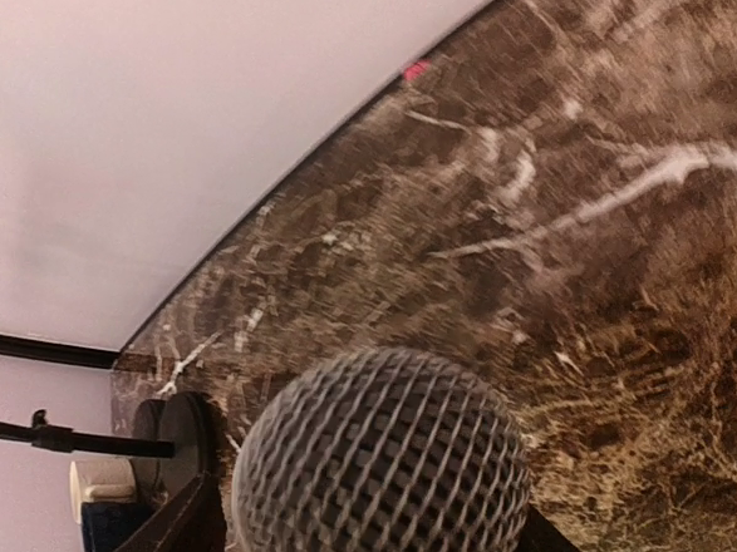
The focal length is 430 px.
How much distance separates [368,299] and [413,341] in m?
0.041

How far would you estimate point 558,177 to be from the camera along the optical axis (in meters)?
0.166

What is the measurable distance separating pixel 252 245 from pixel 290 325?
9.3 cm

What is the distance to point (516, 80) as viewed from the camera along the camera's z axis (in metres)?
0.188

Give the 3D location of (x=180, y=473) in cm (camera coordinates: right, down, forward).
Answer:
(-16.7, 17.8, 33.3)

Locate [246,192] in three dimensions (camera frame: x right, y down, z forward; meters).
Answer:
(-0.106, -0.073, 0.362)

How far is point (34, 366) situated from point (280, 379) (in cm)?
63.2

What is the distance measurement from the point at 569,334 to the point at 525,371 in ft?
0.077

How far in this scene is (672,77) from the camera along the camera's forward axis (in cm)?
13.2

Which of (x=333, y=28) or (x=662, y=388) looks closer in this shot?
(x=662, y=388)

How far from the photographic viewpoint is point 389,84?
267 millimetres

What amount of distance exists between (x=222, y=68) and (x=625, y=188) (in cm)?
23.6

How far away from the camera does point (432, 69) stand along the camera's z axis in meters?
0.231

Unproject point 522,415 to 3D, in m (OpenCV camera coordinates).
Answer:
(0.062, 0.055, 0.158)

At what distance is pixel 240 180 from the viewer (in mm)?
346

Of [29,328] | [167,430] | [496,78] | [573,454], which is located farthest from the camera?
[29,328]

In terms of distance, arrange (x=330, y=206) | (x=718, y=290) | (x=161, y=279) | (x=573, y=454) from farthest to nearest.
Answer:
(x=161, y=279) > (x=330, y=206) > (x=573, y=454) > (x=718, y=290)

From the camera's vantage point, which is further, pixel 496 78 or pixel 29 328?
pixel 29 328

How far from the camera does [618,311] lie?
0.457 ft

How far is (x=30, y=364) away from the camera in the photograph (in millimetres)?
591

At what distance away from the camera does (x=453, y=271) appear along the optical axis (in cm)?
19.7

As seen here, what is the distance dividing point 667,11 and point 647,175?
81 millimetres

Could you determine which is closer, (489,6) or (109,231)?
(489,6)
